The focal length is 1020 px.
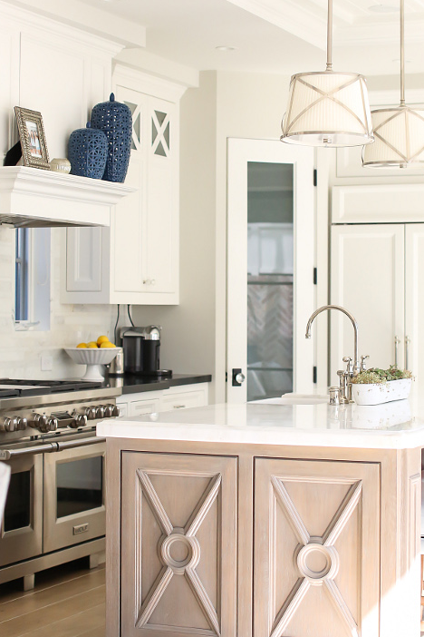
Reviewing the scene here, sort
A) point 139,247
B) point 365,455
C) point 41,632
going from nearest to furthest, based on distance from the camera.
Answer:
point 365,455
point 41,632
point 139,247

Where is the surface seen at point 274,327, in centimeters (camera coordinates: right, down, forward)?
(38, 5, 620)

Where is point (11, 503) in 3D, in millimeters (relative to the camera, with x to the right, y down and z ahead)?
(-856, 786, 4401)

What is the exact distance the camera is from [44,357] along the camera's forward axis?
546cm

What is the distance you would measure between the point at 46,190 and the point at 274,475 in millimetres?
1933

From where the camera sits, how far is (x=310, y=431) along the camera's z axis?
3.16 metres

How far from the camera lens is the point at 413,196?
20.6 feet

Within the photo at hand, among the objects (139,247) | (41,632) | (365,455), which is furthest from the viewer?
(139,247)

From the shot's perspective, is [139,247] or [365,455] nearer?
[365,455]

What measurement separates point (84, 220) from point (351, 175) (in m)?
2.19

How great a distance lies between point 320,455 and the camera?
3.18 meters

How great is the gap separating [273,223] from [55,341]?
1.55 m

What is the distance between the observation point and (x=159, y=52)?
219 inches

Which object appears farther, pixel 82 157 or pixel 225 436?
pixel 82 157

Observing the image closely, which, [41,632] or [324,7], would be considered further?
[324,7]

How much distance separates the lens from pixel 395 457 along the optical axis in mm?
3100

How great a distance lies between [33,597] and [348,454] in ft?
6.38

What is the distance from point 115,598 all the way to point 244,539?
0.50 metres

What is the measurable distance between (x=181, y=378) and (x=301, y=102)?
242cm

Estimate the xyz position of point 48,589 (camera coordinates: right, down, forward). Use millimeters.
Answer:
(-728, 1203, 4600)

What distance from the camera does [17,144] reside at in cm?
437

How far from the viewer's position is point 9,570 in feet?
14.4

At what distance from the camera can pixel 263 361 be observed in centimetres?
619
